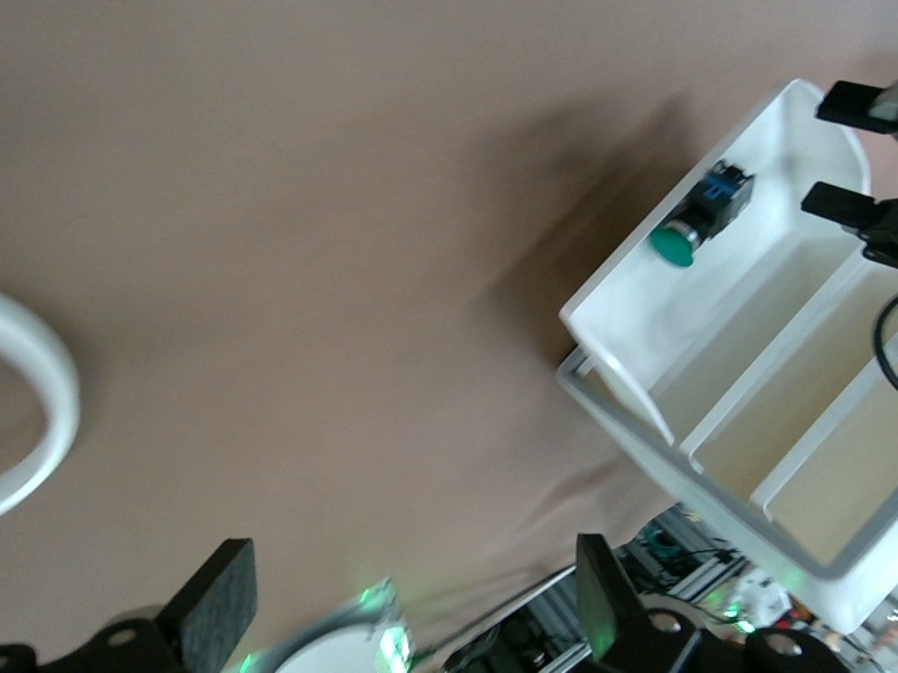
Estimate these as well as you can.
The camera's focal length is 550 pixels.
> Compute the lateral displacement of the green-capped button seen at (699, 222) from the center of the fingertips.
Right 184 mm.
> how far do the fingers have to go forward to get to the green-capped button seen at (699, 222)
232 mm.
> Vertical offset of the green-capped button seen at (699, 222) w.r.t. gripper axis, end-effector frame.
Up 128 mm.
